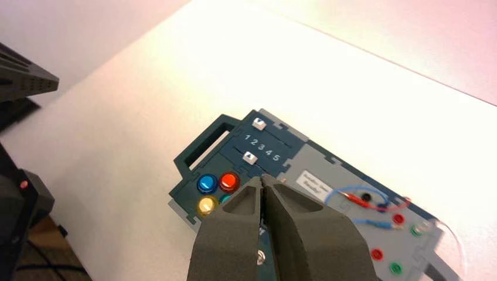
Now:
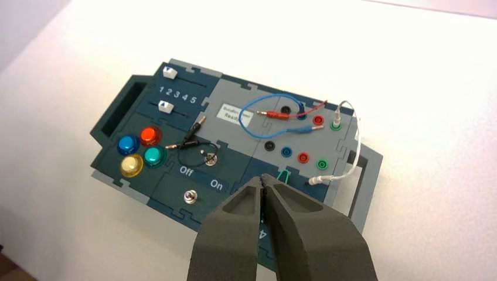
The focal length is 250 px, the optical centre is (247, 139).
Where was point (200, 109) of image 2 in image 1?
[281, 169]
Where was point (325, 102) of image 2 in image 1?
[409, 201]
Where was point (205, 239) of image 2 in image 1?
on the gripper
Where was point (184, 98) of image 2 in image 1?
[267, 152]
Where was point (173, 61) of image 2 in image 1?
[263, 112]
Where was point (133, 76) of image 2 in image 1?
[222, 115]
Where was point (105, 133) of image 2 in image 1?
[187, 164]
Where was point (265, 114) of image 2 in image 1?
[345, 195]
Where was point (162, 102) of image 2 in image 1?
[248, 154]
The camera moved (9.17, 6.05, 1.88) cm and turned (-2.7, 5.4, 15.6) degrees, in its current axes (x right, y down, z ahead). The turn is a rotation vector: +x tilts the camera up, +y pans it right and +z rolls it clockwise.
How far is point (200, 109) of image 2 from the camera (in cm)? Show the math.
In image 1: (281, 169)
Lens distortion: small
Without the rotation = (281, 169) rotated by (2.7, -5.4, -15.6) degrees = (263, 150)
Disparity in x = 263 - 200 = 63 px
Pixels from centre = 263 - 247 = 16 px
Depth = (focal length * move right - pixels from centre * move ahead) / disparity = (250 * 9.17 - 16 * 1.88) / 63 = (2292.5 - 30.08) / 63 = 2262.42 / 63 = 35.9 cm
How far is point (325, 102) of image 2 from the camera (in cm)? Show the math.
In image 1: (409, 201)
Lens distortion: small
Without the rotation = (409, 201) rotated by (2.7, -5.4, -15.6) degrees = (385, 146)
Disparity in x = 385 - 325 = 60 px
Pixels from centre = 385 - 247 = 138 px
Depth = (focal length * move right - pixels from centre * move ahead) / disparity = (250 * 9.17 - 138 * 1.88) / 60 = (2292.5 - 259.44) / 60 = 2033.06 / 60 = 33.9 cm
